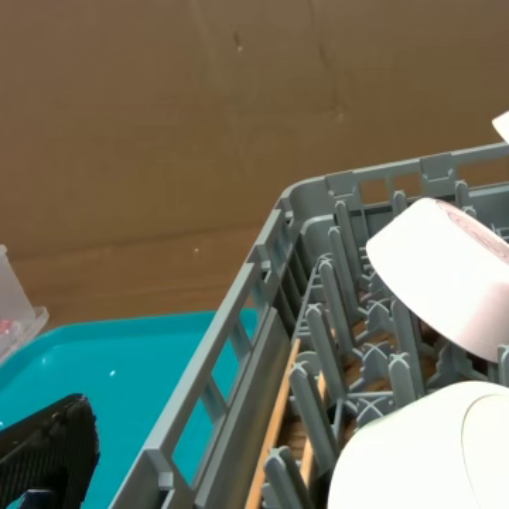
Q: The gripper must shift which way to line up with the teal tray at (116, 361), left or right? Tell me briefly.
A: It's left for the teal tray.
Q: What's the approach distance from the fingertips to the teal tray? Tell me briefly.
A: 11.4 inches ahead.
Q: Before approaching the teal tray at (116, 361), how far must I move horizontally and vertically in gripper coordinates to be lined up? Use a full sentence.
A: Move the gripper 7.7 inches to the left and 8.3 inches down.
